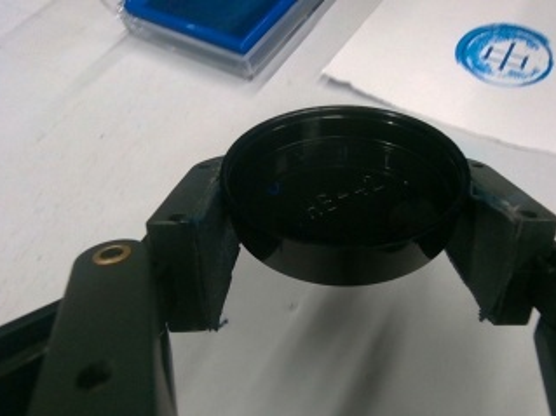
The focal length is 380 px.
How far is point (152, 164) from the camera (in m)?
0.166
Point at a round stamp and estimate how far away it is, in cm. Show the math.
Pixel: (502, 51)
Edges: (457, 48), (550, 61)
Apparent size = √((550 - 457)² + (61 - 48)²) = 94 px
True size ≈ 4.2 cm
Depth = focal length · true size / apparent size = 380 · 4.2 / 94 = 17.0 cm
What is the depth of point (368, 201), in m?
0.092
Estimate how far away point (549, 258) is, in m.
0.070
